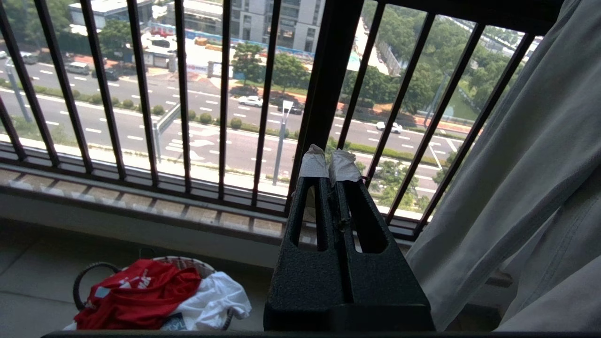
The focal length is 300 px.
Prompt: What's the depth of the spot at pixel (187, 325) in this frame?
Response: From the lens, the spot at pixel (187, 325) is about 0.70m away.

